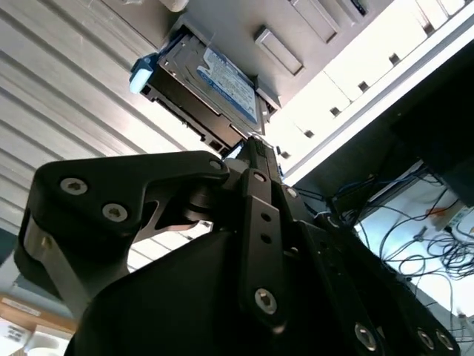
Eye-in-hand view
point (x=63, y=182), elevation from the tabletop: 26.4 centimeters
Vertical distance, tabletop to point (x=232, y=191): 23.4 centimeters
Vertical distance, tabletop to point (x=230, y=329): 29.0 centimeters
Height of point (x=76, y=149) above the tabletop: 0.0 centimeters
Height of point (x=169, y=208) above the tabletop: 24.3 centimeters
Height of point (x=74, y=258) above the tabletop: 27.7 centimeters
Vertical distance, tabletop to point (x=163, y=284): 28.4 centimeters
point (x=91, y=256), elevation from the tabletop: 27.6 centimeters
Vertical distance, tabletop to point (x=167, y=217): 24.4 centimeters
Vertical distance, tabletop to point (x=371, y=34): 0.0 centimeters
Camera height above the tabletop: 32.5 centimeters
